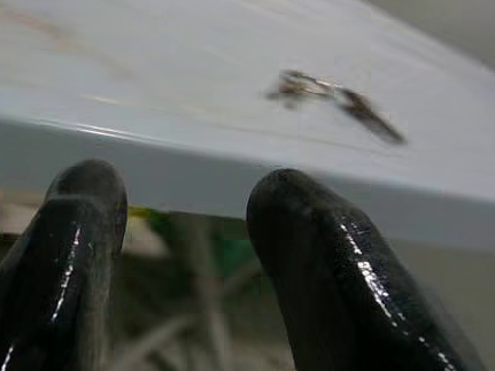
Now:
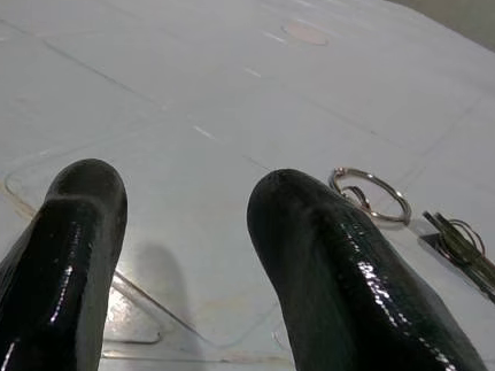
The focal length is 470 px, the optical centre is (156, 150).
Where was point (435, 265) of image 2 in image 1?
[344, 116]
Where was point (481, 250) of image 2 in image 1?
[375, 114]
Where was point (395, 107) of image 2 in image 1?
[333, 50]
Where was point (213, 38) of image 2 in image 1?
out of view
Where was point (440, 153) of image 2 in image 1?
[360, 74]
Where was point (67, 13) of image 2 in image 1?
out of view
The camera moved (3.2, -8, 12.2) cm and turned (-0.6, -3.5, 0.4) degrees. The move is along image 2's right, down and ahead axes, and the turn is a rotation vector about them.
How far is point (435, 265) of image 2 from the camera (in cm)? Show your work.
In image 1: (344, 116)
Lens distortion: small
Corrected for the turn = (344, 116) rotated by (0.6, 3.5, -0.4) degrees = (378, 109)
Shift in y = 109 - 265 = -156 px
Pixels from centre = 109 - 150 = -41 px
Depth = (focal length * move down - pixels from centre * move ahead) / shift = (470 * (-8) - (-41) * 12.2) / (-156) = (-3760 - (-500.2)) / (-156) = -3259.8 / (-156) = 20.9 cm
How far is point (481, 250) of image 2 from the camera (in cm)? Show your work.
In image 1: (375, 114)
Lens distortion: small
Corrected for the turn = (375, 114) rotated by (0.6, 3.5, -0.4) degrees = (411, 106)
Shift in y = 106 - 250 = -144 px
Pixels from centre = 106 - 150 = -44 px
Depth = (focal length * move down - pixels from centre * move ahead) / shift = (470 * (-8) - (-44) * 12.2) / (-144) = (-3760 - (-536.8)) / (-144) = -3223.2 / (-144) = 22.4 cm
